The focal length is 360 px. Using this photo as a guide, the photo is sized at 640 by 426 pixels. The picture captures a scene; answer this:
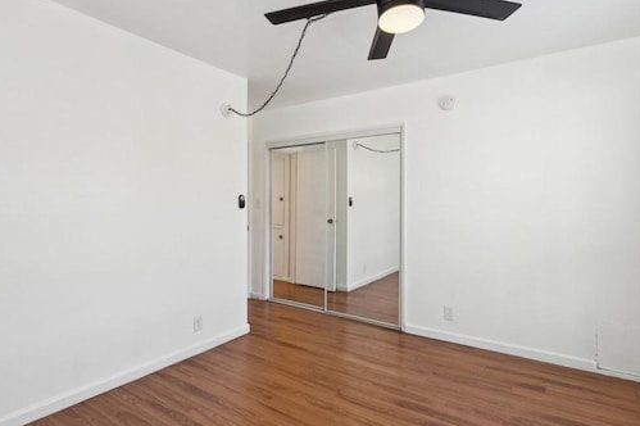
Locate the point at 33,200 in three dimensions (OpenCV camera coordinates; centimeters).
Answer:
(-164, -7, 202)

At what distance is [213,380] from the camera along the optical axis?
2.54m

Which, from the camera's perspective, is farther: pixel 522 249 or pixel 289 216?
pixel 289 216

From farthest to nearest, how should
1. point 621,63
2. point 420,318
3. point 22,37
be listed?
point 420,318
point 621,63
point 22,37

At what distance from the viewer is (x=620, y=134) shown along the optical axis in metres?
2.58

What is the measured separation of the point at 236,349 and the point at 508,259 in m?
2.42

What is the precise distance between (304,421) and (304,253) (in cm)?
267

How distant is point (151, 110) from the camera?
2608 millimetres

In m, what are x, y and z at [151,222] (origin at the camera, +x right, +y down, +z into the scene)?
(-1.25, 0.07, 2.63)

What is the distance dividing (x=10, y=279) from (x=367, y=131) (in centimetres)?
307

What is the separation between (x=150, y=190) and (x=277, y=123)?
7.02 ft

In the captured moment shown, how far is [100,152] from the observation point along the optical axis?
91.5 inches

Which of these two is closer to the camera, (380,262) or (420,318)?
(420,318)

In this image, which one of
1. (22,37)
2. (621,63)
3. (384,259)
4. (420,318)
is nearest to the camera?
(22,37)

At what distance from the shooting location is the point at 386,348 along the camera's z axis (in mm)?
3120

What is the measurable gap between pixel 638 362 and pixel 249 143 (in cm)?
425

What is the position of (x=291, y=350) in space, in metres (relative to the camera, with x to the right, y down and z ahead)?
(-0.24, 1.17, 3.04)

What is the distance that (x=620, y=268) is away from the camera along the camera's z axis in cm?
262

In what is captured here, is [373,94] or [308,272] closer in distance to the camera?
[373,94]

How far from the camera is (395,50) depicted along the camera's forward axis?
2718 mm

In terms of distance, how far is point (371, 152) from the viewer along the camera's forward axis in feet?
13.2

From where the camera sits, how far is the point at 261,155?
452 cm

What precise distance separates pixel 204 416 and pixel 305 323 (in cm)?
167
